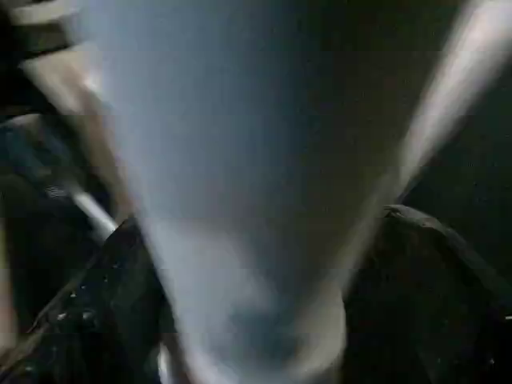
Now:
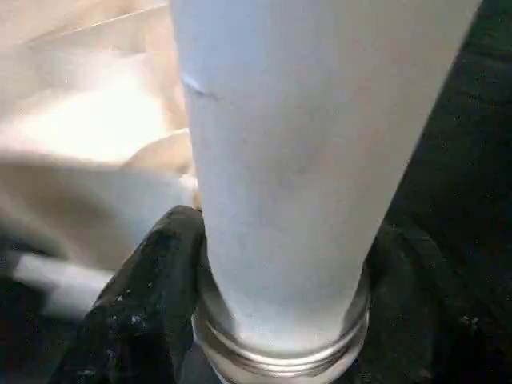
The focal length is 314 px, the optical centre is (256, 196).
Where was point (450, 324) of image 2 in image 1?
on the gripper
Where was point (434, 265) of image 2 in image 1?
on the gripper
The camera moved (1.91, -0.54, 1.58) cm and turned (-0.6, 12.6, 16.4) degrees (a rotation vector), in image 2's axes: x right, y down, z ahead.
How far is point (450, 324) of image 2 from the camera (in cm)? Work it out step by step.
Match in image 1: it moves with the camera, so can't triangulate
Depth by eye: about 5.8 cm
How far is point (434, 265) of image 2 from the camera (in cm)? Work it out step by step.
Match in image 1: it moves with the camera, so can't triangulate
Depth by eye: about 6.8 cm
